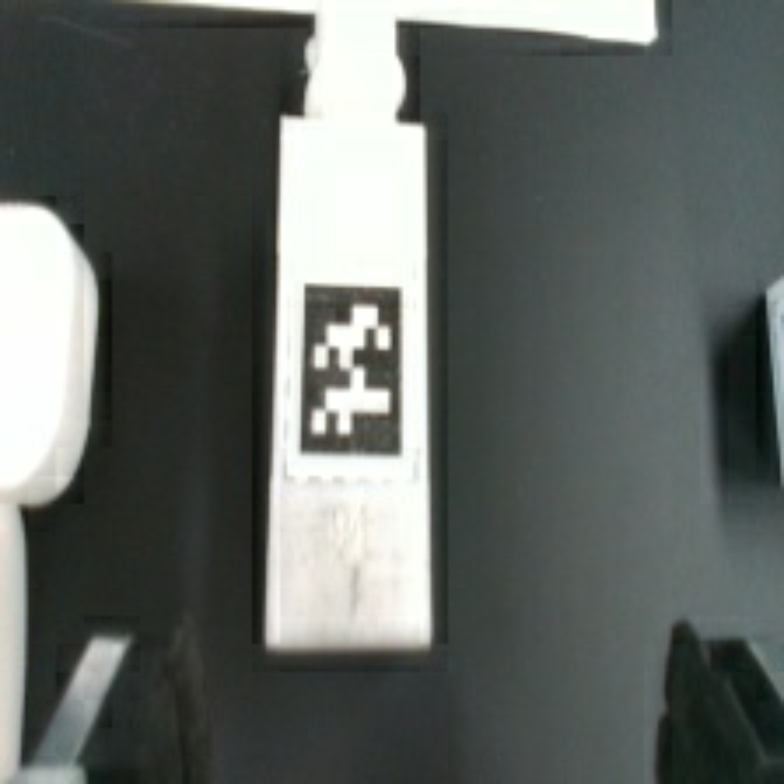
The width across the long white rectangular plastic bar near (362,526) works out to 0.031 metres.
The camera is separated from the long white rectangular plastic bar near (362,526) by 0.106 metres.
